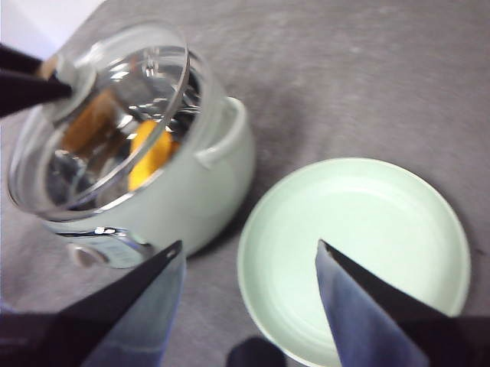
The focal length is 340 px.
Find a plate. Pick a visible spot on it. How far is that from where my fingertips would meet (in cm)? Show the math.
Where the fingertips would meet: pixel (250, 249), depth ≈ 13.4 cm
Plate: pixel (360, 245), depth ≈ 32.7 cm
Ahead = object depth - fingertip depth = 32.7 - 13.4 = 19.3 cm
Right of the fingertips ≈ 10.4 cm
Down from the fingertips ≈ 3.3 cm
Straight-line distance = sqrt(ahead^2 + right^2 + down^2) = sqrt(19.3^2 + 10.4^2 + 3.3^2) = 22.2 cm
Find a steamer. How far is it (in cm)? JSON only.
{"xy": [214, 190], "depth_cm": 34.2}
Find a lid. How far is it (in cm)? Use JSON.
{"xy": [99, 115], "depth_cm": 42.0}
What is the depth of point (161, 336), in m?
0.10
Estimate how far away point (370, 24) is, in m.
0.50
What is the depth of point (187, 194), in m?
0.32
